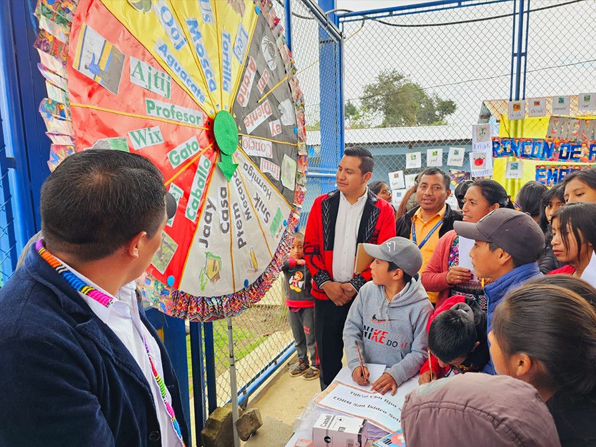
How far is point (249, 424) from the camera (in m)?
2.58
